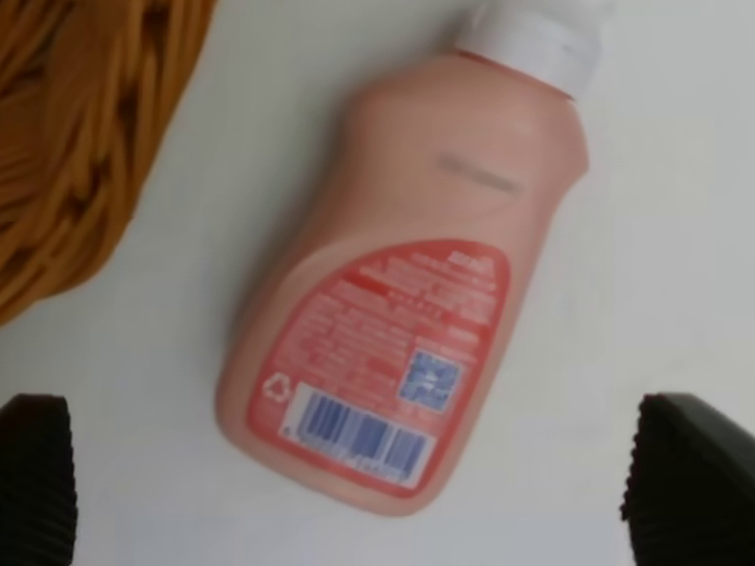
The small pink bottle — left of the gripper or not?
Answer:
nope
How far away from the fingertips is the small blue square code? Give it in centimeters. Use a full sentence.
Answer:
From the fingertips, the distance to the small blue square code comes to 6.0 cm.
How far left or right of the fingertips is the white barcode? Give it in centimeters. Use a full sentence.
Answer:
With respect to the gripper tips, the lateral displacement of the white barcode is 0.4 cm right.
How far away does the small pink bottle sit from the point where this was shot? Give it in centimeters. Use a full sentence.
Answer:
The z-distance from the camera to the small pink bottle is 18.0 cm.
